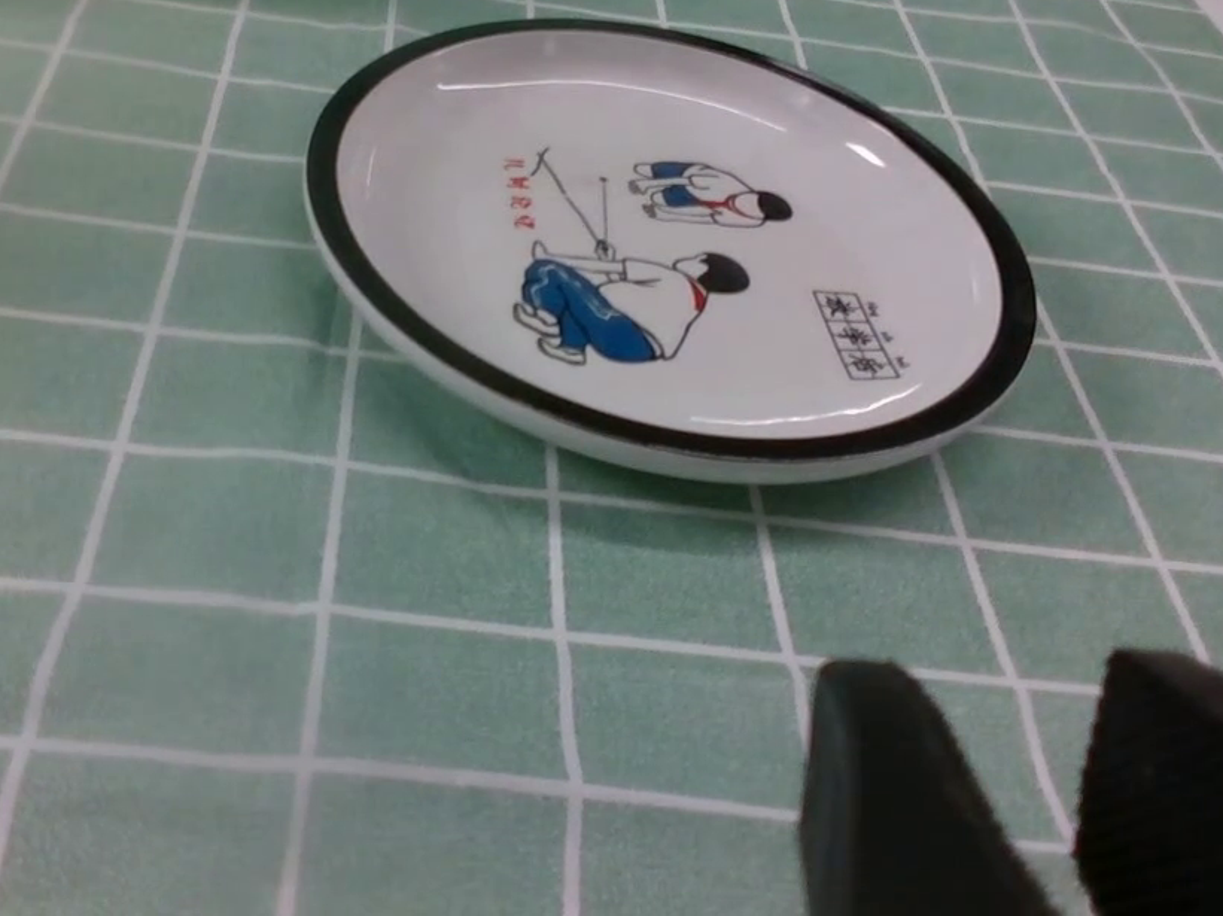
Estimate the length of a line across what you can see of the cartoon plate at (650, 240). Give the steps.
Actual size: about 18.8 cm
Opposite edges: (308, 157), (1028, 349)
Size in pixels = sqrt((1028 - 308)^2 + (349 - 157)^2) = 745 px
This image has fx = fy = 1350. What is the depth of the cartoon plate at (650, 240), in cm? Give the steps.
Distance from the camera = focal length * actual size / size in pixels = 1350 * 18.8 / 745 = 34.1 cm
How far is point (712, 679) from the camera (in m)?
0.276
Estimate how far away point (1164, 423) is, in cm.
36.2
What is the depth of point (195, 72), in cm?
40.9
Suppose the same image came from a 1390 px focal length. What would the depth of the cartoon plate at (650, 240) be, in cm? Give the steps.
Distance from the camera = focal length * actual size / size in pixels = 1390 * 18.8 / 745 = 35.1 cm
